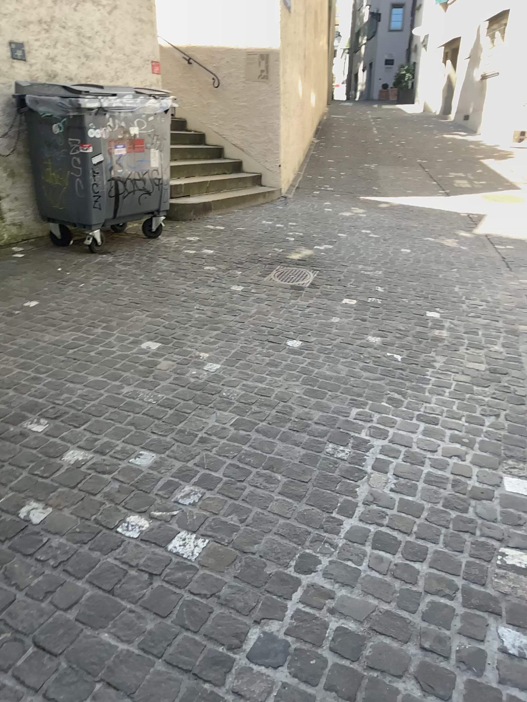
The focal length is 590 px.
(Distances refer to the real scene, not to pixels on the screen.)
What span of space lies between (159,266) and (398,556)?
3459 mm

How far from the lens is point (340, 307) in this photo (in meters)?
4.09

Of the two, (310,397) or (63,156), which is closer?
(310,397)

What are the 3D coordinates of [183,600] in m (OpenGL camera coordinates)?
(-0.23, -0.72, -1.66)

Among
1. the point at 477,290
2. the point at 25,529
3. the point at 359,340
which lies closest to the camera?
the point at 25,529

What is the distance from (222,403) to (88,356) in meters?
0.87

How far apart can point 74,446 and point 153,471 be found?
1.21 ft

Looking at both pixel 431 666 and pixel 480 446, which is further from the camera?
pixel 480 446

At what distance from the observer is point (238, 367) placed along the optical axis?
308cm

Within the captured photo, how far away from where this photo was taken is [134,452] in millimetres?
2314

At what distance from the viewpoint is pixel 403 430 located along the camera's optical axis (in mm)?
2596

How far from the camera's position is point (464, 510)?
210 cm

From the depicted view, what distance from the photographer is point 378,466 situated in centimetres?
233

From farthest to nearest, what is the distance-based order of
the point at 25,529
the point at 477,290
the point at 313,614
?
the point at 477,290 > the point at 25,529 > the point at 313,614

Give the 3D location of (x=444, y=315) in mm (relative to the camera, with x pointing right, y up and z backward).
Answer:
(1265, 236, -4117)

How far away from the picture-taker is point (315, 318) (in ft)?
12.7

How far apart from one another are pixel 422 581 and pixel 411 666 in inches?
11.9

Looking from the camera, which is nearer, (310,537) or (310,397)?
(310,537)

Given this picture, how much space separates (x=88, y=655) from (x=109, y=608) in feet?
0.47

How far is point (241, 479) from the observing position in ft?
7.21

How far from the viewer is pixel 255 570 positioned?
5.87 feet

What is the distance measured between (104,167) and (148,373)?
258 centimetres

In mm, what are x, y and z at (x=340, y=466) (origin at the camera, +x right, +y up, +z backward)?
(299, -464, -2316)
